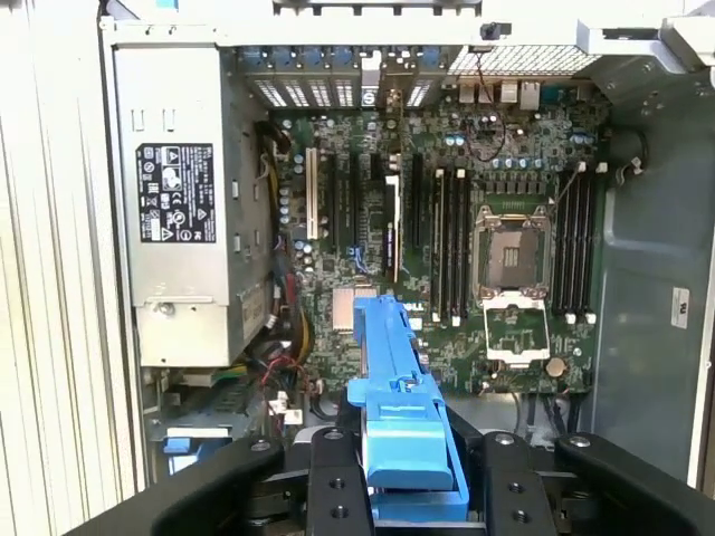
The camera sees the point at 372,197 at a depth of 0.44 m.
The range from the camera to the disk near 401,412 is 0.13 m.
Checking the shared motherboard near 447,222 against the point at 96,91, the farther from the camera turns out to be the shared motherboard near 447,222.
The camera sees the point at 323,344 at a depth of 0.46 m.
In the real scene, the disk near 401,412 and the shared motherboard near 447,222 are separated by 0.33 m, point to point.
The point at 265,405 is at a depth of 0.40 m.
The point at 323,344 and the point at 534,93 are 0.31 m apart.
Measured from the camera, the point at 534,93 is 0.39 m away.
